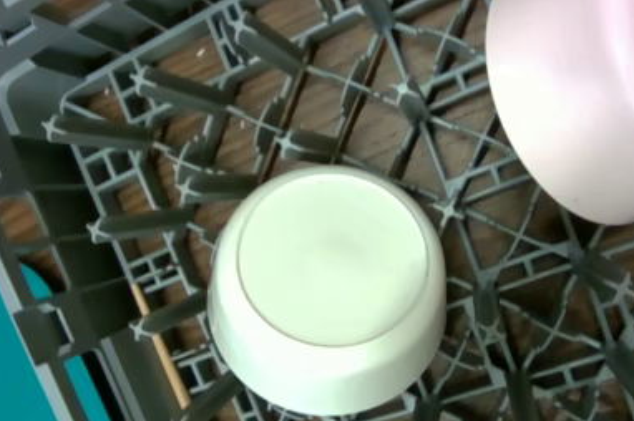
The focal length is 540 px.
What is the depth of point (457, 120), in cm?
29.0
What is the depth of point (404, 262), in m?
0.23
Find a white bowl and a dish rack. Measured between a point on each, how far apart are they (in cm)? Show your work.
White bowl: at (327, 280), depth ≈ 22.3 cm
Dish rack: at (120, 100), depth ≈ 32.5 cm
Offset in the image plane ≈ 16.8 cm
Depth offset = 32.5 − 22.3 = 10.2 cm
Total distance = √(offset in the image plane² + depth offset²) = √(16.8² + 10.2²) = 19.7 cm
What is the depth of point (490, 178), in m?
0.29
